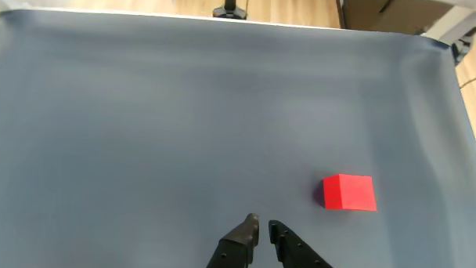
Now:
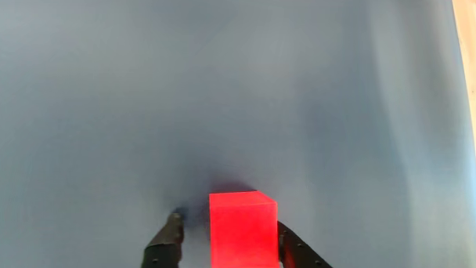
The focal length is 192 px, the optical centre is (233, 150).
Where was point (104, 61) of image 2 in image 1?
[258, 89]
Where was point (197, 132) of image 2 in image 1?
[304, 132]
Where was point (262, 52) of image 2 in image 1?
[344, 92]
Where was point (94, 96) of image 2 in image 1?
[250, 106]
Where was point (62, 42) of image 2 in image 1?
[238, 77]
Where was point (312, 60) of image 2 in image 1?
[374, 100]
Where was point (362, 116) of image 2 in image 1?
[408, 136]
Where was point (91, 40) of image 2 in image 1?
[253, 78]
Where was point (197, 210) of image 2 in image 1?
[301, 179]
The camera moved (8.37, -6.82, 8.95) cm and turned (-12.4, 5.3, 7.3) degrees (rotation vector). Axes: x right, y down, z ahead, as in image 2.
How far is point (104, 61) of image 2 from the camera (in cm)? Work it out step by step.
Match in image 1: (258, 89)
Lens distortion: small
With the camera's turn undone = (258, 89) rotated by (12.4, -5.3, -7.3) degrees = (230, 38)
Shift in x = 230 - 104 = 126 px
Pixels from centre = 230 - 233 = -3 px
Depth = (focal length * move right - pixels from centre * move ahead) / shift = (192 * 8.37 - (-3) * 8.95) / 126 = (1607.04 - (-26.85)) / 126 = 1633.89 / 126 = 13.0 cm
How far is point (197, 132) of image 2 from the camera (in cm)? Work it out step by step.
Match in image 1: (304, 132)
Lens distortion: small
With the camera's turn undone = (304, 132) rotated by (12.4, -5.3, -7.3) degrees = (282, 82)
Shift in x = 282 - 197 = 85 px
Pixels from centre = 282 - 233 = 49 px
Depth = (focal length * move right - pixels from centre * move ahead) / shift = (192 * 8.37 - 49 * 8.95) / 85 = (1607.04 - 438.55) / 85 = 1168.49 / 85 = 13.7 cm
